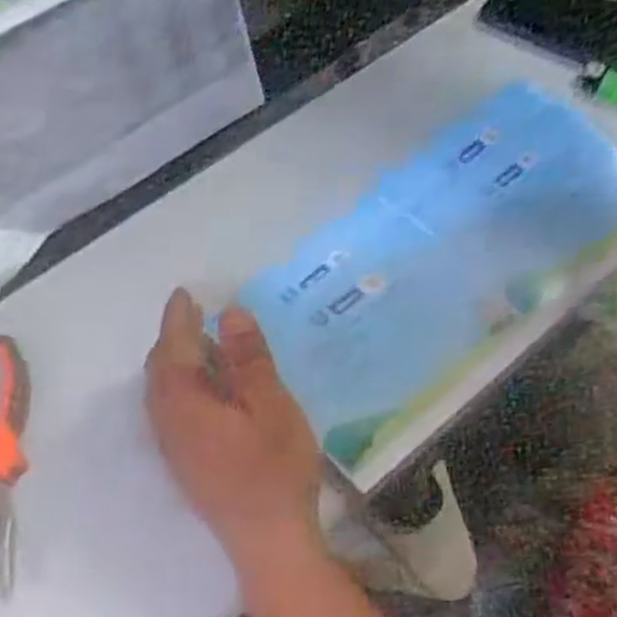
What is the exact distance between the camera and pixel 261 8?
72.6cm

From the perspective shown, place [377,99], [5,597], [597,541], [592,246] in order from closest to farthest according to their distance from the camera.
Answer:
[5,597], [597,541], [592,246], [377,99]

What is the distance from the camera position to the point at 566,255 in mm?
554

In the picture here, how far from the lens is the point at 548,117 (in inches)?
24.38

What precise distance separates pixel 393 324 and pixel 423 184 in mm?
112

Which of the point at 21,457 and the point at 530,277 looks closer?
the point at 21,457

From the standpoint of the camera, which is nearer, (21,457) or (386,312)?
(21,457)

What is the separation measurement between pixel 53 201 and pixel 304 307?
0.23 m

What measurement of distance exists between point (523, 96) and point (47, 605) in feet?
1.57

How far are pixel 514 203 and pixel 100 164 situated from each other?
31.0 centimetres

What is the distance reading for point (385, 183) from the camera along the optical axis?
0.57m

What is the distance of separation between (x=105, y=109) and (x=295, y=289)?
0.22 m

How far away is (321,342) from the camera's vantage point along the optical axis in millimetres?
505

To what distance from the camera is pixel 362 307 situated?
520 mm

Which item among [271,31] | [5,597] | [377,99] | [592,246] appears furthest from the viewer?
[271,31]

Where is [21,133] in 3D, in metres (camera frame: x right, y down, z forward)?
(-0.201, -0.123, 0.580)

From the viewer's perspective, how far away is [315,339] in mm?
504

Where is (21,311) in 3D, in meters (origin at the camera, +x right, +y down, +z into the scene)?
(-0.179, 0.002, 0.514)

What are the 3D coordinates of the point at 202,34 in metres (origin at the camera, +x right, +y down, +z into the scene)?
(-0.082, -0.212, 0.646)

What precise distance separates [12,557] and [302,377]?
0.19 metres

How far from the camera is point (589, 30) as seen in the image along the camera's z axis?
0.67 m

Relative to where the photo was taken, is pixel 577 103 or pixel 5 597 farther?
pixel 577 103

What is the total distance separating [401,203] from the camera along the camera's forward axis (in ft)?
1.84
